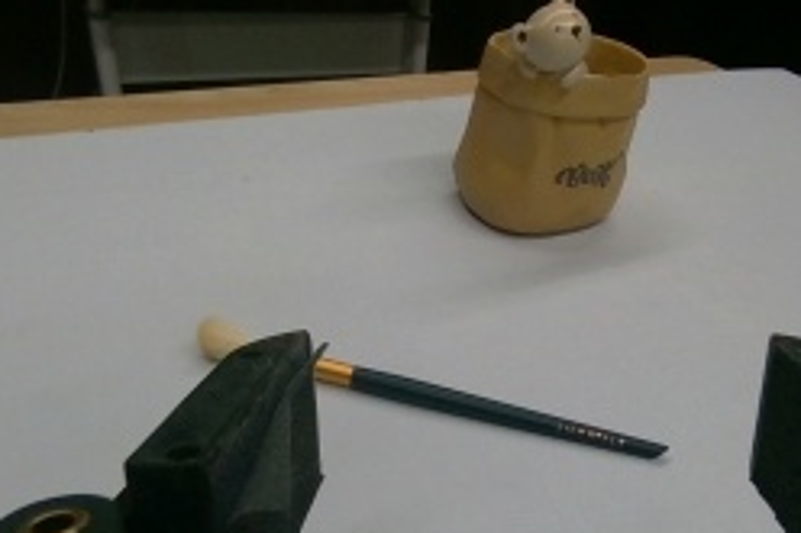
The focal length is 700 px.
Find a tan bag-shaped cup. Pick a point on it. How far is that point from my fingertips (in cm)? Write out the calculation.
Where the fingertips would meet: at (528, 396), depth ~ 11.4 cm
Tan bag-shaped cup: at (547, 134), depth ~ 30.9 cm
Ahead = object depth - fingertip depth = 30.9 - 11.4 = 19.5 cm
Right of the fingertips ~ 2.5 cm
Down from the fingertips ~ -10.3 cm
Distance = sqrt(ahead**2 + right**2 + down**2) = sqrt(19.5**2 + 2.5**2 + (-10.3)**2) = 22.2 cm
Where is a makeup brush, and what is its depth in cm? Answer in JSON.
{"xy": [540, 424], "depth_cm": 23.9}
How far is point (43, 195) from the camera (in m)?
0.312
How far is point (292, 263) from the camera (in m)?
0.298
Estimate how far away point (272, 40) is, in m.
1.650
